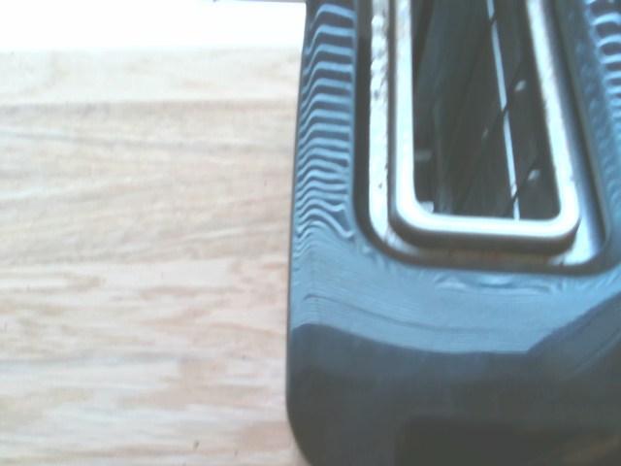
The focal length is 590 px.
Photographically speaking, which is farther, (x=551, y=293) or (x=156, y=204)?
(x=156, y=204)

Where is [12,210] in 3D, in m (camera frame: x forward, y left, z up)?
(0.293, 0.148, 0.009)

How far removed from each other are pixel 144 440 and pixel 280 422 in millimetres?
56

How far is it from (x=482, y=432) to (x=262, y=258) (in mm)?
189

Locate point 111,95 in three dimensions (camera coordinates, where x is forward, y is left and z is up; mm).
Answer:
(328, 111, 74)

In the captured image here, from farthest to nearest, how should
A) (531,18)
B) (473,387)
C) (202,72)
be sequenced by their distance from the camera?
(202,72) → (531,18) → (473,387)

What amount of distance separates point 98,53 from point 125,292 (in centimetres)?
15.2

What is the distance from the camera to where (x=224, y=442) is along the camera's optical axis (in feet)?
0.802

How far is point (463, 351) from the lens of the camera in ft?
0.359

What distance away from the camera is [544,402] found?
0.105 meters

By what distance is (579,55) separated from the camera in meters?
0.148

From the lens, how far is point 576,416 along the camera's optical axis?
0.343 feet

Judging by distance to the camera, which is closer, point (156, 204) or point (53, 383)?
point (53, 383)

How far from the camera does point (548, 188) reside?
0.440ft

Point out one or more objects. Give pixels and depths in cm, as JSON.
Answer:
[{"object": "ribbed toaster", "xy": [437, 321], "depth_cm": 11.2}]

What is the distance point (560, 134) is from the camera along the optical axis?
5.45 inches

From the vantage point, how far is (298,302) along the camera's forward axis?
0.372 feet

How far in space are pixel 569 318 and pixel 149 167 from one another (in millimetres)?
240
